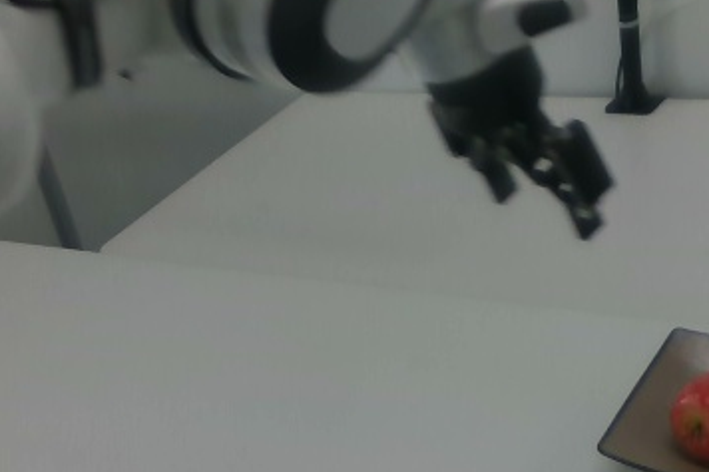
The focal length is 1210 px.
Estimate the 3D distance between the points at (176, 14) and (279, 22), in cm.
9.5
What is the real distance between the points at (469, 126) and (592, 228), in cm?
12.2
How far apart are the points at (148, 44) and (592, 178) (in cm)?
31.1
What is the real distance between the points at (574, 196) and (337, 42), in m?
0.229
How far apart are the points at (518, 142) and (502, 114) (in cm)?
3.5
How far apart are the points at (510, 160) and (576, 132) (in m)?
0.058
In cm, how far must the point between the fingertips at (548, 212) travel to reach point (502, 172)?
4.9
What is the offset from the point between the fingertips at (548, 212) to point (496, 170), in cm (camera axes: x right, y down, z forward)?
-3.7, -3.3, 1.2
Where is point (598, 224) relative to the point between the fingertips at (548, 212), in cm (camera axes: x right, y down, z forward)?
2.9, 1.4, -4.6
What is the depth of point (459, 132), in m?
0.807
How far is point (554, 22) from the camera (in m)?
0.735
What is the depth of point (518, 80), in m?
0.779
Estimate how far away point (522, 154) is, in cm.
82.3
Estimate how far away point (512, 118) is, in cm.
79.1
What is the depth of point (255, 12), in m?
0.649
